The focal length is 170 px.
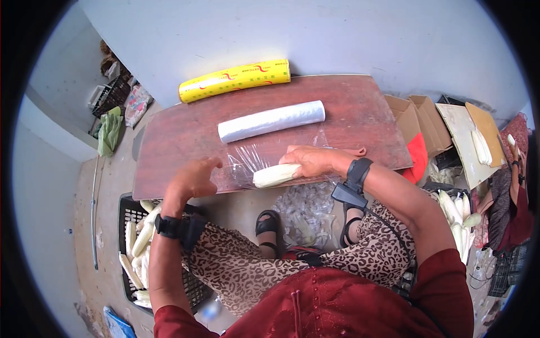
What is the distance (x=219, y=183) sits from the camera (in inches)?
18.35

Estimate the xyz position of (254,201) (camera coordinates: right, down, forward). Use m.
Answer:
(-0.096, 0.117, 0.738)

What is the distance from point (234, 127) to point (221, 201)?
40.6 cm

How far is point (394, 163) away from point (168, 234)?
57.3cm

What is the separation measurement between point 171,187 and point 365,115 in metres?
0.561

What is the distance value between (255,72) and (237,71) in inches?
2.36

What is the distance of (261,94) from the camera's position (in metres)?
0.553

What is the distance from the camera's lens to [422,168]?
0.444 meters

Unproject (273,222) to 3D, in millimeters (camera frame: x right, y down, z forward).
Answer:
(-12, 193, 679)

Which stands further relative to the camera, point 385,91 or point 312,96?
point 385,91

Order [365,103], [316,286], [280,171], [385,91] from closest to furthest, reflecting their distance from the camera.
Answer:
[316,286]
[280,171]
[365,103]
[385,91]

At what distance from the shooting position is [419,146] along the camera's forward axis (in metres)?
0.454

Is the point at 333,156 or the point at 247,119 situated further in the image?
the point at 247,119

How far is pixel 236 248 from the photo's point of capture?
1.282 feet

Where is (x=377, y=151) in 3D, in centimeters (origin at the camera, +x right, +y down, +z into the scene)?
(30.0, -6.7, 44.5)

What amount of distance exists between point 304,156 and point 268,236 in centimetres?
38.8

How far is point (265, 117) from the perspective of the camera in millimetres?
442

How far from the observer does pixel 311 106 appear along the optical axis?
0.437 m

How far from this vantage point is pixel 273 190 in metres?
0.752

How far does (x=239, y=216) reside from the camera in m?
0.726

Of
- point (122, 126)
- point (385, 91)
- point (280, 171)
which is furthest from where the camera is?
point (122, 126)

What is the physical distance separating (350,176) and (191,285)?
67.0 cm

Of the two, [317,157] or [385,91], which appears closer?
[317,157]
